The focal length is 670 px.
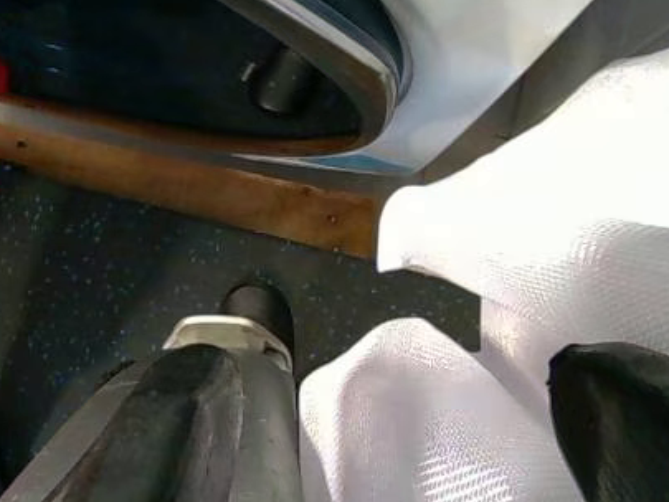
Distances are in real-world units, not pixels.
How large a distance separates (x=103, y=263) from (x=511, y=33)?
481 mm

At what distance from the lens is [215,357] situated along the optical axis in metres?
0.090

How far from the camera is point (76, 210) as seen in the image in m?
0.636

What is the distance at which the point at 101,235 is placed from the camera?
0.638 metres

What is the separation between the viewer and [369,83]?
259mm

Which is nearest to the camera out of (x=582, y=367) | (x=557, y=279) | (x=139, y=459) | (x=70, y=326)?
(x=139, y=459)

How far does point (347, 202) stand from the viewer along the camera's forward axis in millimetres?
662

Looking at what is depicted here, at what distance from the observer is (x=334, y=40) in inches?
8.50

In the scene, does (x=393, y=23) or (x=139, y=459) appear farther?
(x=393, y=23)

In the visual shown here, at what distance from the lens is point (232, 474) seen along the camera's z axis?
89 millimetres

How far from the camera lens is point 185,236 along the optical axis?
2.103ft

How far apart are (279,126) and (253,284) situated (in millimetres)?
206

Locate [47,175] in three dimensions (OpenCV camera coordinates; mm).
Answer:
(-286, -75, 649)

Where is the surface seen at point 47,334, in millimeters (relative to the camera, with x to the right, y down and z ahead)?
(-286, 82, 639)

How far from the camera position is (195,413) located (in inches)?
2.89

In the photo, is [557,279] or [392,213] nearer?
[557,279]

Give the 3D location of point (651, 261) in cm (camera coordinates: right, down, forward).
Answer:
(5.4, 0.2, 11.8)

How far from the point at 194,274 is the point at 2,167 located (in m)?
0.214

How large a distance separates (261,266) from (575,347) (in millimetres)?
558

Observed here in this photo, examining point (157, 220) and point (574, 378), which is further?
point (157, 220)

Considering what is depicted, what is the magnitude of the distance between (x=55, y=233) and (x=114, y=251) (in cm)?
6.1

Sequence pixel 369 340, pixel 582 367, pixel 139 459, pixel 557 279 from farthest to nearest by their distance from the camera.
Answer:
1. pixel 369 340
2. pixel 557 279
3. pixel 582 367
4. pixel 139 459
